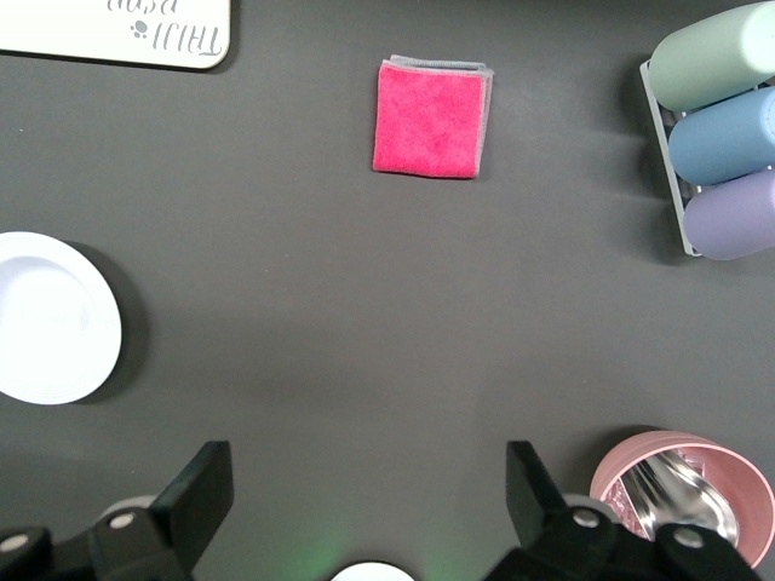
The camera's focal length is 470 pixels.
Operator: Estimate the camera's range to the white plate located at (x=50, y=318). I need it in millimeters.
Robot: about 604 mm
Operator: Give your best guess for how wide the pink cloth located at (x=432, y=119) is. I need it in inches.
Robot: about 4.8 in
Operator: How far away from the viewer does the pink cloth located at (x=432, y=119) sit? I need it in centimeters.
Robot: about 51.3 cm
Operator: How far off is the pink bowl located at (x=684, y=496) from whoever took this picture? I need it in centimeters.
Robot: about 57.3 cm
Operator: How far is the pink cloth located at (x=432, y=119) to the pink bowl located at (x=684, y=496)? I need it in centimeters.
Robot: about 54.8 cm
